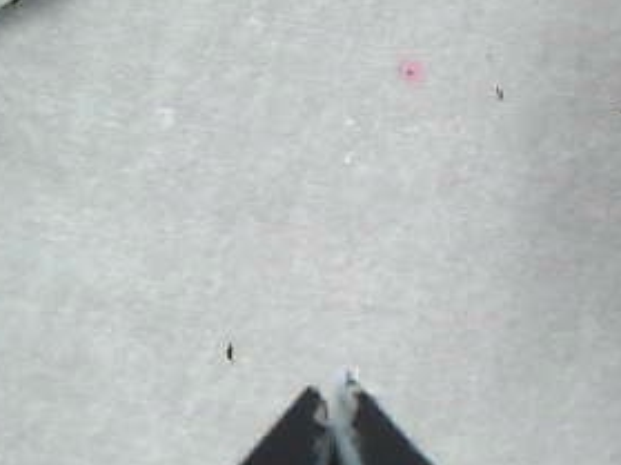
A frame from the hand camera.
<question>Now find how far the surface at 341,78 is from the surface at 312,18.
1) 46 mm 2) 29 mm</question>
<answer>2)</answer>
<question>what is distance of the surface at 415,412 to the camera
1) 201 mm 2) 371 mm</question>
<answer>2)</answer>
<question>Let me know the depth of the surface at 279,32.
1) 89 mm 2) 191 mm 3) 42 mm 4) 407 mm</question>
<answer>4)</answer>
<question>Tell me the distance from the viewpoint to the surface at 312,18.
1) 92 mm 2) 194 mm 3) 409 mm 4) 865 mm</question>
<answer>3)</answer>
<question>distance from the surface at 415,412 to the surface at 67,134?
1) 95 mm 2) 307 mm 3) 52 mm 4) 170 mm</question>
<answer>4)</answer>
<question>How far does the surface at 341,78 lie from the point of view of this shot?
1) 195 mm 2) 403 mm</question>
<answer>2)</answer>
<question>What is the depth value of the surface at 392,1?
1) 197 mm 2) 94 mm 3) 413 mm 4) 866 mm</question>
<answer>3)</answer>
